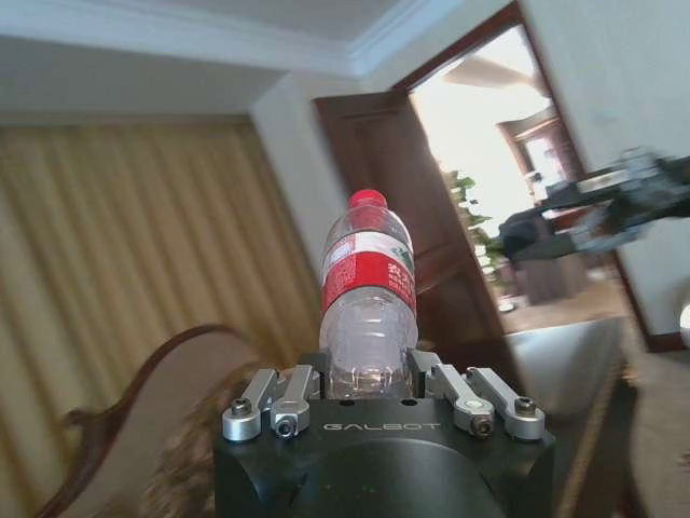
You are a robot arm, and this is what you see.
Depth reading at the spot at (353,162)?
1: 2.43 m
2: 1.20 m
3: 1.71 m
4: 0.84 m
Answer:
1
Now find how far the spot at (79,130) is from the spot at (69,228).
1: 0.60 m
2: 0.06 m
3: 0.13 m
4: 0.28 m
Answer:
1
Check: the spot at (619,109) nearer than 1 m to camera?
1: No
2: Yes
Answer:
1
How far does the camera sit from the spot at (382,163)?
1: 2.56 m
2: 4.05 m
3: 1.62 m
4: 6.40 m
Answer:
1
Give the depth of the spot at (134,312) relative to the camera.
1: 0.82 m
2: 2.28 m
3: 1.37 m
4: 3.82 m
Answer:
2
